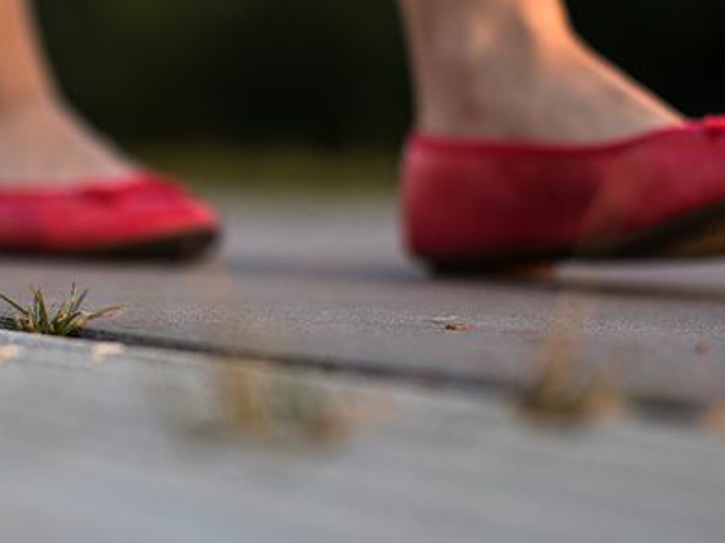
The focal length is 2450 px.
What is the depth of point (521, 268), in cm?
137.4
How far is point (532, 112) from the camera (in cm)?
129.1
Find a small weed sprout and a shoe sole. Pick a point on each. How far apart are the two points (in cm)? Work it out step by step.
Small weed sprout: pixel (58, 317), depth ~ 102.0 cm
Shoe sole: pixel (709, 222), depth ~ 121.0 cm
Offset across the image ~ 31.4 cm
Depth offset = 121.0 - 102.0 = 19.0 cm
Straight-line distance = sqrt(offset across the image**2 + depth offset**2) = sqrt(31.4**2 + 19.0**2) = 36.7 cm
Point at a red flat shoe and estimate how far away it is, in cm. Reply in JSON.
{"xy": [627, 192], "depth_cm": 123.8}
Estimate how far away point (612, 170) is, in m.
1.25
